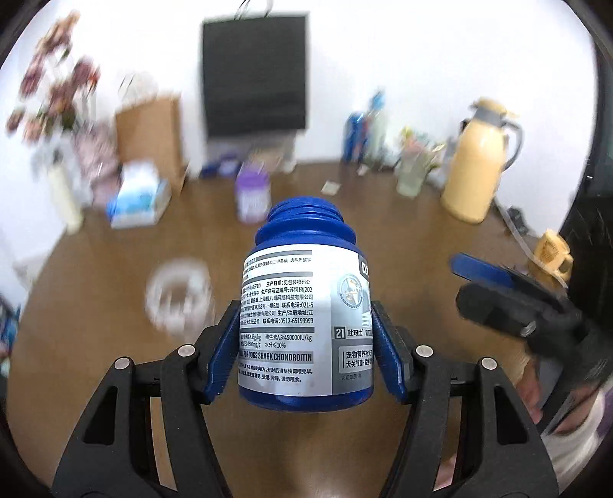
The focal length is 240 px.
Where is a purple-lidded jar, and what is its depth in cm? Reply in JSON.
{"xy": [252, 189], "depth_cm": 40.1}
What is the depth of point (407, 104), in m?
0.696
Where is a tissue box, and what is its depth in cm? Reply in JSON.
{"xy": [139, 210], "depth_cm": 40.3}
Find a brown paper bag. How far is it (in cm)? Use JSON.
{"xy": [148, 126], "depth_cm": 44.4}
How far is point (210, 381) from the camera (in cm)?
6.3
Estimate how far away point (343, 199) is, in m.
0.532
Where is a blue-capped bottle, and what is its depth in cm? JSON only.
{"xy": [305, 348], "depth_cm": 7.7}
